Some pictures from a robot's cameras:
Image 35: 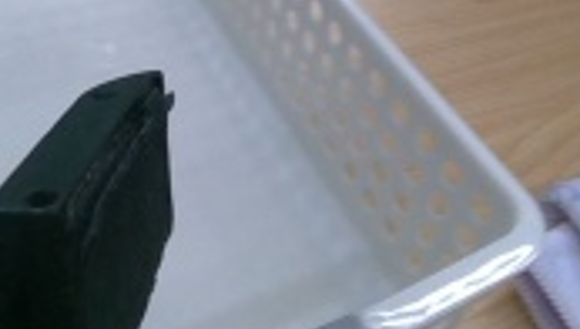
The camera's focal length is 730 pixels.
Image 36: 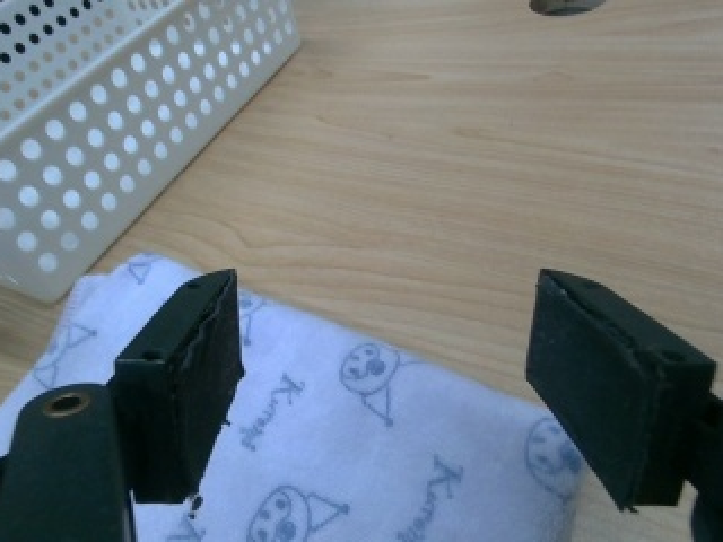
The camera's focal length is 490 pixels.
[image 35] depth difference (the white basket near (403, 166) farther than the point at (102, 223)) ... 178 millimetres
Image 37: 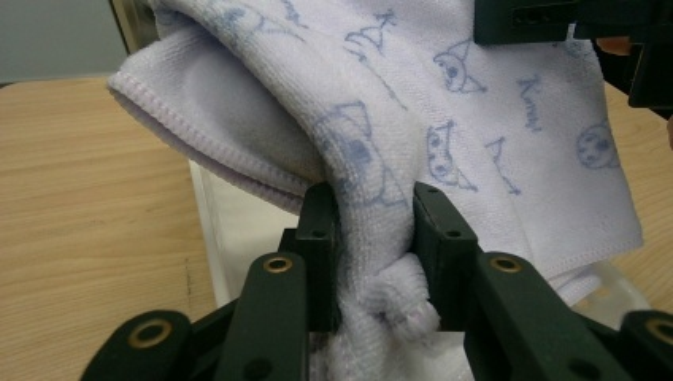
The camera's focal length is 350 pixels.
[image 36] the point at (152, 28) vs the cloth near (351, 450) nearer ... The cloth near (351, 450)
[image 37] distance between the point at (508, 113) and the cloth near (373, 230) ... 115 millimetres
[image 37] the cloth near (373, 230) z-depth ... 87 millimetres
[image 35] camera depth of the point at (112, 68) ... 341 millimetres
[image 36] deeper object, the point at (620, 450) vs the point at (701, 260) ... The point at (701, 260)
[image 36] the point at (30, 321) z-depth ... 244 millimetres
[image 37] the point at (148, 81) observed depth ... 94 millimetres
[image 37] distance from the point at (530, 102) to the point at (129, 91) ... 167 millimetres
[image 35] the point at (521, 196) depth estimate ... 209 millimetres
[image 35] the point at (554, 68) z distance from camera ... 382 millimetres
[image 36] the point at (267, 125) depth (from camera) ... 317 millimetres
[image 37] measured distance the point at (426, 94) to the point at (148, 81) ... 99 millimetres
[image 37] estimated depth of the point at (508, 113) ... 163 millimetres
